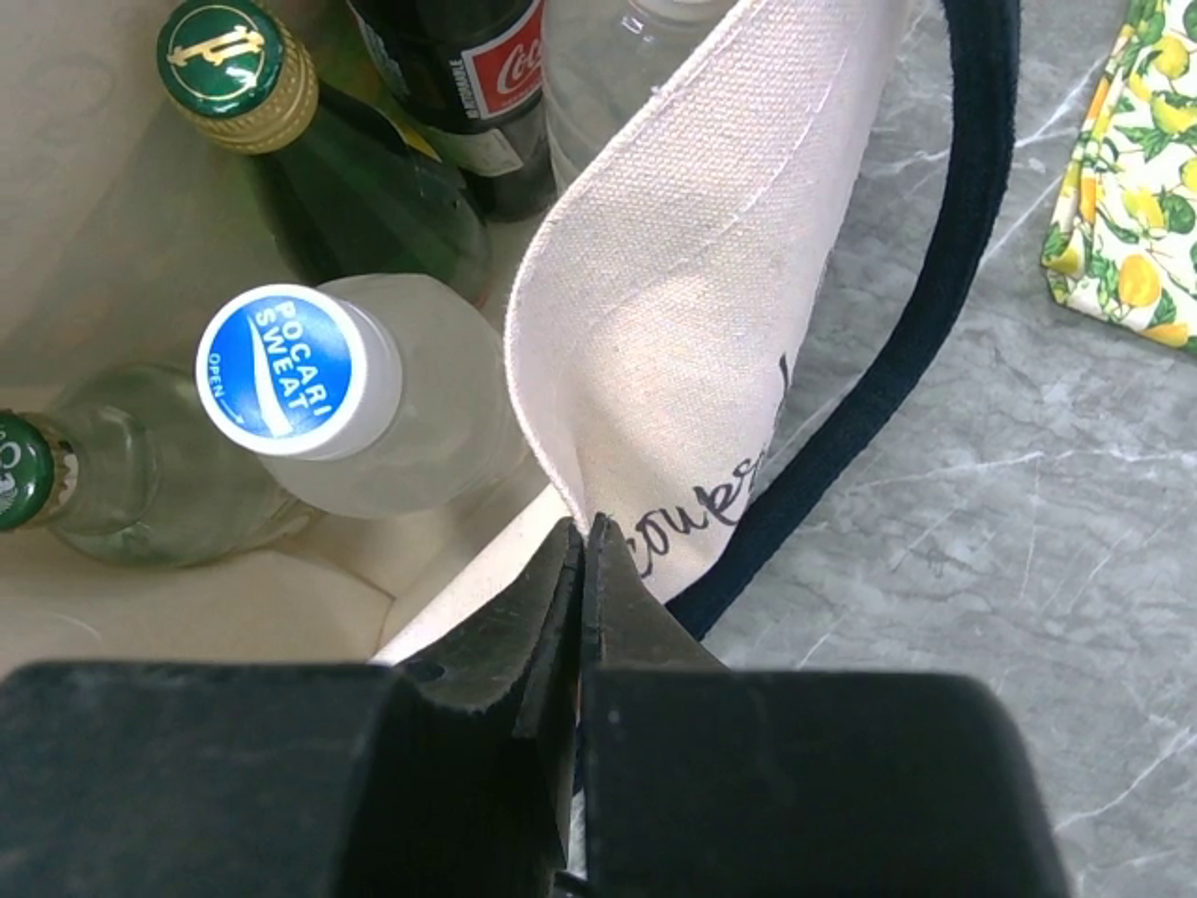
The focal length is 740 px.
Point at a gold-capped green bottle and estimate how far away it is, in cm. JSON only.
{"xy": [363, 201], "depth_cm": 20.6}
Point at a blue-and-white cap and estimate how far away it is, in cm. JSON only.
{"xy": [296, 369], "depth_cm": 12.6}
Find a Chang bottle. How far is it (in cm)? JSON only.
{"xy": [126, 472], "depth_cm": 18.6}
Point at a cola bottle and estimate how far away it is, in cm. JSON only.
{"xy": [459, 60], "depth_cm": 19.3}
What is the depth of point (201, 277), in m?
0.240
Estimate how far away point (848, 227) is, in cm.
33.8
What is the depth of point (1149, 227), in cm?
32.7
